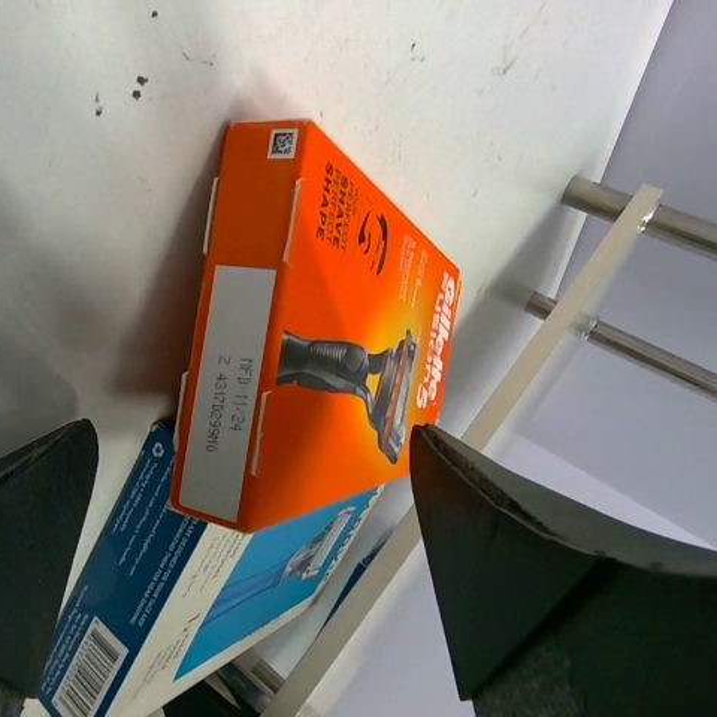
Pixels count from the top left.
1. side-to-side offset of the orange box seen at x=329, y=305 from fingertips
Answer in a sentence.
The lateral offset of the orange box from the gripper fingertips is 1.9cm to the right.
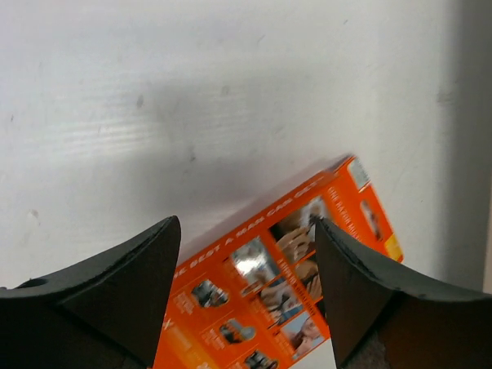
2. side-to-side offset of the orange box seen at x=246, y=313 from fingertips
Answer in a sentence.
The lateral offset of the orange box from the gripper fingertips is 0.3cm to the left.
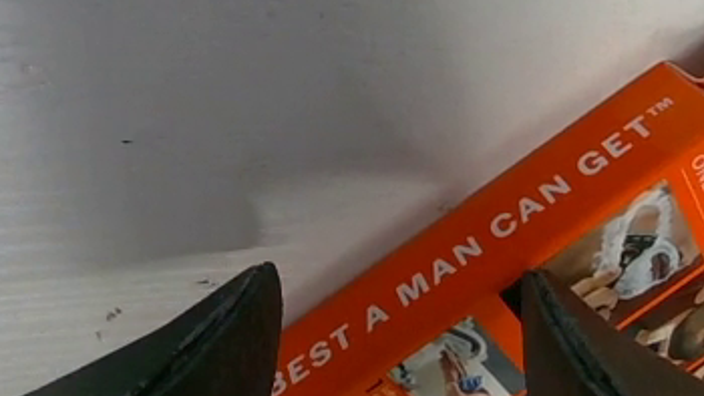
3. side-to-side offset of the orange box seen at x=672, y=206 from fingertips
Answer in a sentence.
The lateral offset of the orange box seen at x=672, y=206 from the gripper fingertips is 5.4cm to the right.
